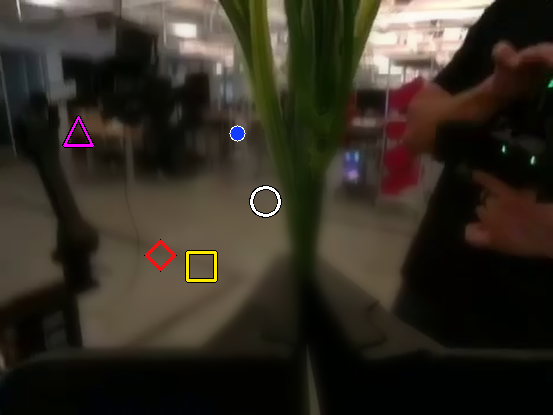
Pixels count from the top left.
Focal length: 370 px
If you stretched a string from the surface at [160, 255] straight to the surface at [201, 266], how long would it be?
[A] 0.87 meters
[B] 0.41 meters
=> [B]
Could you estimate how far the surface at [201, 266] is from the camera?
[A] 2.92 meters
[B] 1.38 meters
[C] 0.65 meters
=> [A]
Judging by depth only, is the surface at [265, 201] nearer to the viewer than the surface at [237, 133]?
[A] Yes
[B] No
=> [A]
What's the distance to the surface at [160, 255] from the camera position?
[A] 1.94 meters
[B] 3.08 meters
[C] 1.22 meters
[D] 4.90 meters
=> [B]
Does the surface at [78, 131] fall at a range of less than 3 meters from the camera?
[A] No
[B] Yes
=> [A]
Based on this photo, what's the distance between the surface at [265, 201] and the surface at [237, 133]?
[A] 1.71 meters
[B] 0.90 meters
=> [A]
